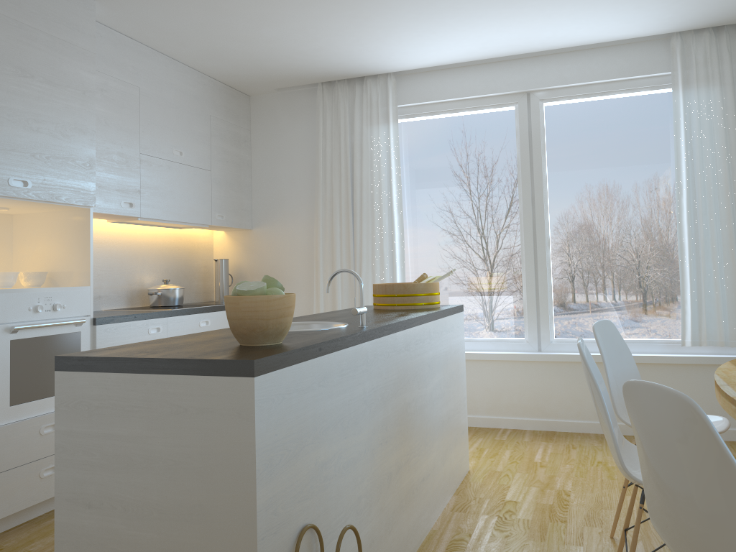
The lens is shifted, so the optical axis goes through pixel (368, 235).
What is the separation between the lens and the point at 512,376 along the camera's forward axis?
4.61 meters

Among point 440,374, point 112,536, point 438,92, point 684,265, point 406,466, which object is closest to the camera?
point 112,536

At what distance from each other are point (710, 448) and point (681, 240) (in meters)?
3.41

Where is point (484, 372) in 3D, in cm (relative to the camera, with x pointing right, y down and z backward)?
(85, 101, -468)

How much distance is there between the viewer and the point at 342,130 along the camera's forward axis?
201 inches

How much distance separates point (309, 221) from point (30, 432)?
2.70 meters

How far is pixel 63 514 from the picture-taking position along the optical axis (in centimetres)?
165

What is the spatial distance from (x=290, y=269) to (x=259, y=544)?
3848 millimetres

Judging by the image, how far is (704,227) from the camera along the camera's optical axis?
4.14 m

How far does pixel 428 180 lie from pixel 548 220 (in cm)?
96

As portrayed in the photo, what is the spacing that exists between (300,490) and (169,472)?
340 millimetres

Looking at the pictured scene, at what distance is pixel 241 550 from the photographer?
146 centimetres

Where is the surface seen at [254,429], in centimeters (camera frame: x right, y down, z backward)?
(-26, 45, -147)

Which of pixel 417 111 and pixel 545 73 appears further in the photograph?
pixel 417 111

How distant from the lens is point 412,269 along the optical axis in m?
5.00

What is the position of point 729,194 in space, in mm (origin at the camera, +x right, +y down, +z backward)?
(2326, -267, -4097)

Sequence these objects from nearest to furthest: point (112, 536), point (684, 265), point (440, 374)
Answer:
point (112, 536) → point (440, 374) → point (684, 265)

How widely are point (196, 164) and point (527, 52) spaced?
2546 millimetres

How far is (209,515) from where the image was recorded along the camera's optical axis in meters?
1.50

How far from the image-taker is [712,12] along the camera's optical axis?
3.95 metres

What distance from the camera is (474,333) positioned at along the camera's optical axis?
4816 mm

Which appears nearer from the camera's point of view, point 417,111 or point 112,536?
point 112,536

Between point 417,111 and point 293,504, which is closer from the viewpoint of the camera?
point 293,504
